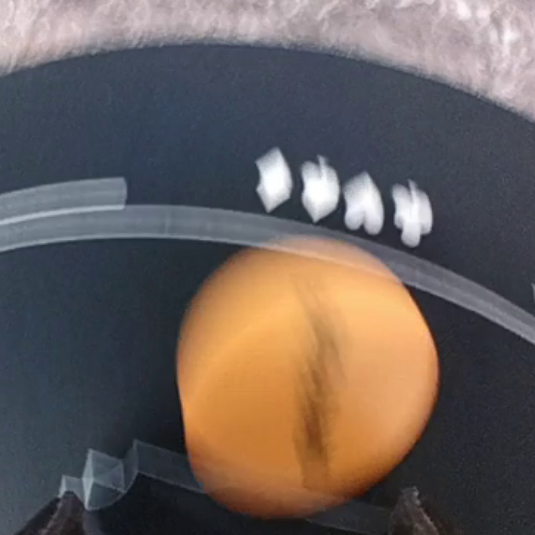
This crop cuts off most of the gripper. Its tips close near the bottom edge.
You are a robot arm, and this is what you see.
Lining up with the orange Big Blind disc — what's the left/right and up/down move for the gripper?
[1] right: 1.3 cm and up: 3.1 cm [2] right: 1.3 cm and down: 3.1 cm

1

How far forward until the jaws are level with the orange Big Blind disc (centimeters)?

1.8 cm.

